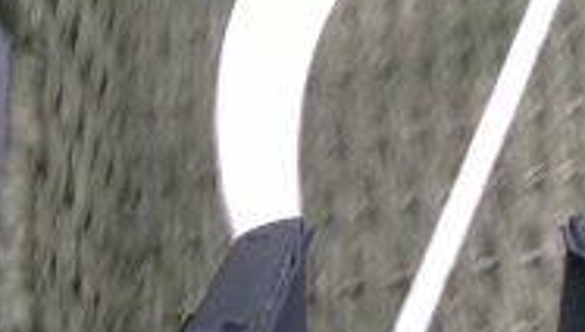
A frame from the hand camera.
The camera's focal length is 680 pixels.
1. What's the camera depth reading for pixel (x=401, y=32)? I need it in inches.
9.1 in
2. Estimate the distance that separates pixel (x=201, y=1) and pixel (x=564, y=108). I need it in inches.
5.0 in
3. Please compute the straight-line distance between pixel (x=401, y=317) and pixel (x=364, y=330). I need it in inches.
0.4 in
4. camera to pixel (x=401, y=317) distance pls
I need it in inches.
7.4 in
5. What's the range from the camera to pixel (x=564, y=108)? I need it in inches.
8.4 in
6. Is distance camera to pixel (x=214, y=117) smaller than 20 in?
yes
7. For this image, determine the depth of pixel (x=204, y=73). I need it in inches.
9.1 in
